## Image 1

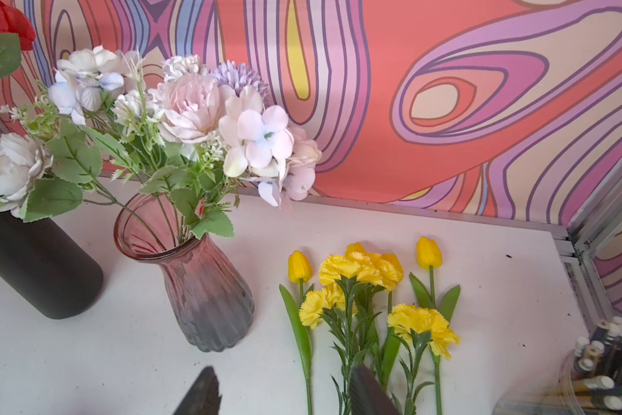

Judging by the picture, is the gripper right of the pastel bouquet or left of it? Right
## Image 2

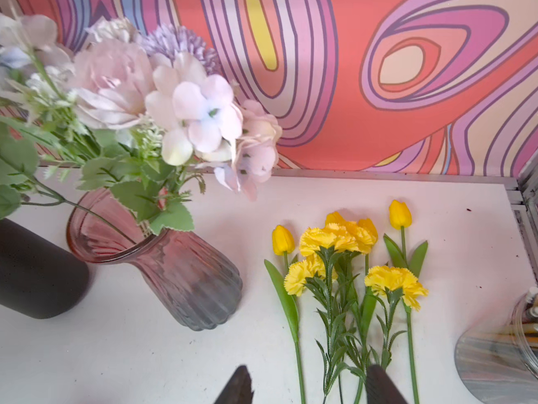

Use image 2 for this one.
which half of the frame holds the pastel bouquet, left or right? Left
